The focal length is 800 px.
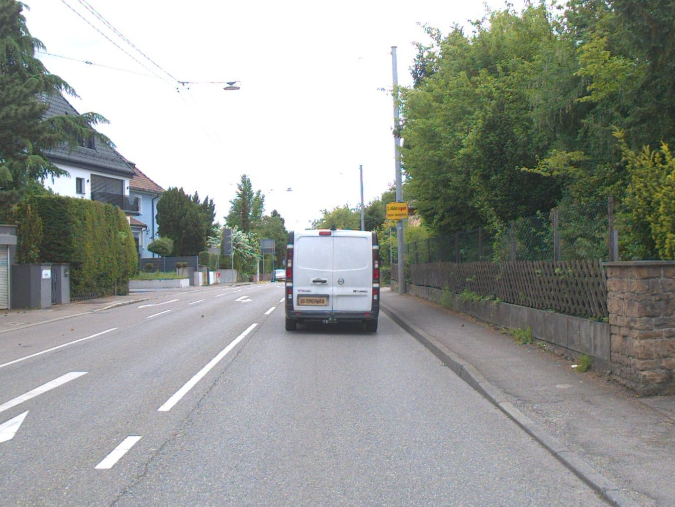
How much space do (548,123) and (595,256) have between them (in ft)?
13.4

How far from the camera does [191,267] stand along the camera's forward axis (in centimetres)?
5744

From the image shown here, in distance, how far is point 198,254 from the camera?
6527 cm

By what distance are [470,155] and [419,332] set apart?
3.50 meters

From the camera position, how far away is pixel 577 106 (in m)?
13.9

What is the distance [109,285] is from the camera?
32801 millimetres

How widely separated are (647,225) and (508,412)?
2.97 m

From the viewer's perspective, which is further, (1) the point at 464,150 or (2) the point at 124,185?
(2) the point at 124,185

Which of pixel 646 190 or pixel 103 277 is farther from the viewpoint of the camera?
pixel 103 277

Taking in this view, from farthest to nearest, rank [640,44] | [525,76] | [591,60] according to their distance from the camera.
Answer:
[525,76]
[591,60]
[640,44]

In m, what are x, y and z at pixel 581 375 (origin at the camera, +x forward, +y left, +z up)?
(9.20, -2.79, -1.33)

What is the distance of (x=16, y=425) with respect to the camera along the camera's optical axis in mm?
7140

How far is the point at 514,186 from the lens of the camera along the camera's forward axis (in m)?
15.1

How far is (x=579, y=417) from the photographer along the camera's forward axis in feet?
23.8

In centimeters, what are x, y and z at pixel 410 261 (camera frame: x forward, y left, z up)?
(2841, -259, -27)

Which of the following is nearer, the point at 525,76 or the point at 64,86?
the point at 525,76

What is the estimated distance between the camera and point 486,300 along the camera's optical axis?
15.4 metres

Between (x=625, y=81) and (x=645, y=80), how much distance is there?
605 mm

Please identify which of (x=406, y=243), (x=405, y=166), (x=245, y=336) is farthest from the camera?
(x=406, y=243)

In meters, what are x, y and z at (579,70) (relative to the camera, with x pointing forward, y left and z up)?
(13.70, -4.13, 2.98)

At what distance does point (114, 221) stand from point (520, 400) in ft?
90.8

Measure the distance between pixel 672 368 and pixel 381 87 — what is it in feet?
49.1

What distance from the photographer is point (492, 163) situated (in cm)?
1530
